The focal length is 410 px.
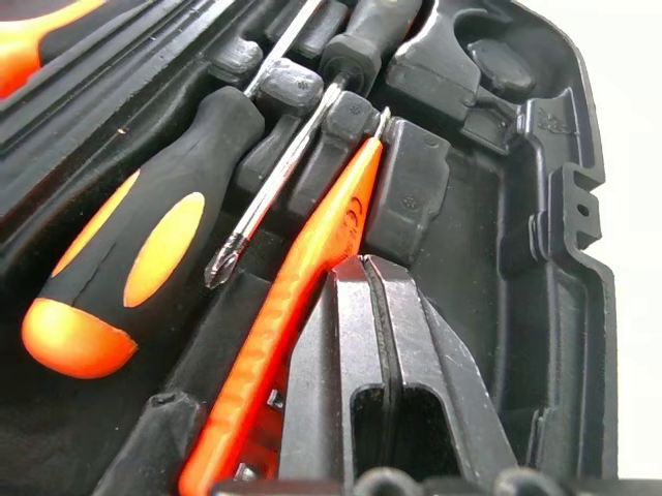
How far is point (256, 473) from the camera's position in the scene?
0.244ft

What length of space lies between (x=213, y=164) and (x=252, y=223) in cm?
1.9

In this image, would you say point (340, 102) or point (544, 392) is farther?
point (340, 102)

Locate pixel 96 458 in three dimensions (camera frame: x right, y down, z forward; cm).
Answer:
(-4.7, 4.3, 8.3)

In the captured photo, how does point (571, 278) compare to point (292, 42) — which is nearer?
point (571, 278)

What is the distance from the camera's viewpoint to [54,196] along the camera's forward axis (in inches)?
3.42

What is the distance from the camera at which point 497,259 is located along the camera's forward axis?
0.136m

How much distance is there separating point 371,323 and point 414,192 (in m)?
0.061

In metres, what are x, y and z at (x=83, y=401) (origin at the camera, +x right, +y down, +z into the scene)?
(-0.052, 0.032, 0.087)

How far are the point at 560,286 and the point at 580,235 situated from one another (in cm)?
2.0

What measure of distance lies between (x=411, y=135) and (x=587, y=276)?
2.62 inches

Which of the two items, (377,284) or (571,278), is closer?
(377,284)

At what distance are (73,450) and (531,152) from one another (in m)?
0.162

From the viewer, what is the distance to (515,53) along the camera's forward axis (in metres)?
0.195

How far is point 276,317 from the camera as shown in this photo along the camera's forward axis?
0.086 meters

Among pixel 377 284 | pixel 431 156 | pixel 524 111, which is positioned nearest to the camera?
pixel 377 284

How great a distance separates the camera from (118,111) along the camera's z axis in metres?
0.097

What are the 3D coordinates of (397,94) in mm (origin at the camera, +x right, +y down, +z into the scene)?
(26, -58, 153)

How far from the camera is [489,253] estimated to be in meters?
0.137

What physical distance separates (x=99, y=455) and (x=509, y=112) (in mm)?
177

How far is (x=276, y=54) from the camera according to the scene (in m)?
0.138

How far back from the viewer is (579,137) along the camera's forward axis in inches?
6.19

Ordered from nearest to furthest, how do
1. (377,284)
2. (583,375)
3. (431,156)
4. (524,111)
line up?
(377,284) < (583,375) < (431,156) < (524,111)
